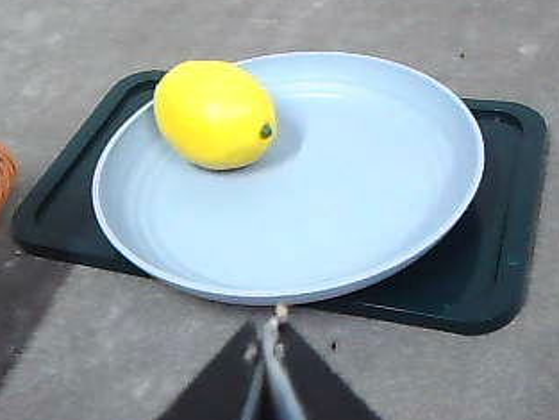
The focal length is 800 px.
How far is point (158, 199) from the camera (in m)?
0.43
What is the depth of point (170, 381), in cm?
35.4
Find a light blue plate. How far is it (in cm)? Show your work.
Pixel: (368, 172)
Edges: (93, 177), (479, 177)
Span in pixels = 479 - 93 = 386 px
Actual span ≈ 19.1 cm
Depth = focal length · actual span / span in pixels = 800 · 19.1 / 386 = 39.6 cm
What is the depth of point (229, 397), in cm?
10.0
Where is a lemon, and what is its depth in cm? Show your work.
Pixel: (213, 109)
Edges: (156, 115), (274, 115)
Span in pixels = 274 - 156 = 118 px
Actual span ≈ 6.2 cm
Depth = focal length · actual span / span in pixels = 800 · 6.2 / 118 = 42.0 cm
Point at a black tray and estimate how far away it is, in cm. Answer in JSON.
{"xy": [463, 288], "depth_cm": 36.2}
